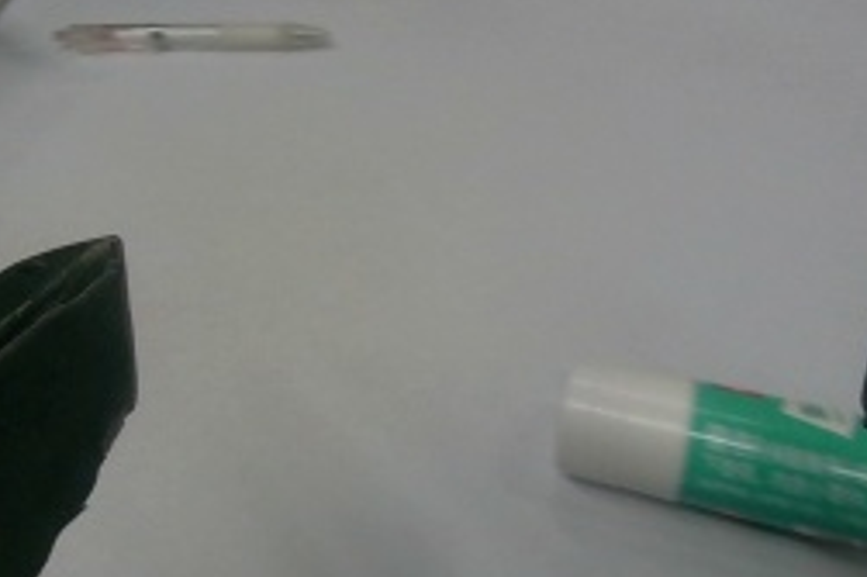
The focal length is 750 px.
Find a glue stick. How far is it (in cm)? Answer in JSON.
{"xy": [747, 457], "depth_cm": 14.2}
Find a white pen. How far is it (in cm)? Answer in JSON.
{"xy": [94, 39], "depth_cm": 37.6}
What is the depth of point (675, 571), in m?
0.150
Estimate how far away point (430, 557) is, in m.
0.159
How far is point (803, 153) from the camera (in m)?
0.246
